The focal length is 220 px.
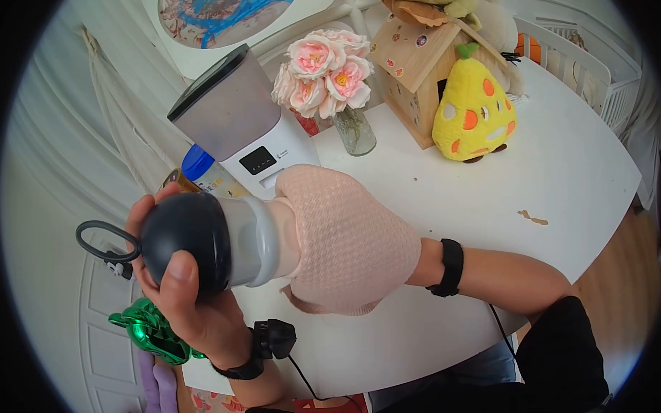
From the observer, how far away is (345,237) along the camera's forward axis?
7.26 inches

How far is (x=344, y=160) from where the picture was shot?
492 mm

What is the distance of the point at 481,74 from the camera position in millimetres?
245

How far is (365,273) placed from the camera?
0.19 meters

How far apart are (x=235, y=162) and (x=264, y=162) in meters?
0.06

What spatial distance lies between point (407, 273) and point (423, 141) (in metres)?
0.32

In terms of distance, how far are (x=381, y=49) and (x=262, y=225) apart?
446 mm

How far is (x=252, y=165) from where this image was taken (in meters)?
0.41

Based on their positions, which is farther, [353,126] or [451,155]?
[353,126]

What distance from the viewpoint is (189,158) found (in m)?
0.45

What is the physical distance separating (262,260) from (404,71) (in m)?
0.36

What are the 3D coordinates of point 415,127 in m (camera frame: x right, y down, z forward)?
(0.183, -0.170, 0.431)

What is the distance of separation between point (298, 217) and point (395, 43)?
0.40 meters

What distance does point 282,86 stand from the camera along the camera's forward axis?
1.028 ft

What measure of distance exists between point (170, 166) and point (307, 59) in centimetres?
74.3

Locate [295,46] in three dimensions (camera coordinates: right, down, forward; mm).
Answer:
(-57, -245, 271)

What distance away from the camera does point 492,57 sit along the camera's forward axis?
25.8cm

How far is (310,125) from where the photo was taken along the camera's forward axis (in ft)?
2.22

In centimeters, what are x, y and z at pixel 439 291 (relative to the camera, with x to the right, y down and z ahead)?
(12.5, 9.9, 21.8)
